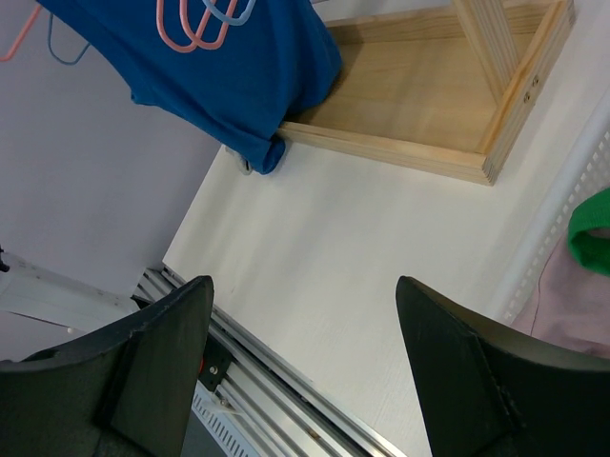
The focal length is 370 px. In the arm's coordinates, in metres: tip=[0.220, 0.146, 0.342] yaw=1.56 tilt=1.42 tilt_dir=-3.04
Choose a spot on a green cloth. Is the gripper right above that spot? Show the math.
Green cloth: at (589, 249)
Where the gripper would land: (499, 375)
Error right in the picture ~ 0.106 m
Error up in the picture ~ 0.072 m
Picture right, in the arm's axes = (cos(yaw), sin(yaw)) = (cos(1.56), sin(1.56)) = (0.011, 1.000)
Picture up, in the arm's axes = (-sin(yaw), cos(yaw)) = (-1.000, 0.011)
Move = error right * picture right + error up * picture up = 0.106 * (0.011, 1.000) + 0.072 * (-1.000, 0.011) = (-0.071, 0.107) m
Target = tip + move = (0.220, 0.146) + (-0.071, 0.107) = (0.149, 0.253) m
Length of the move = sqrt((-0.071)**2 + 0.107**2) = 0.128 m
Lined up (within 0.02 m)? 0.128 >= 0.02, so no
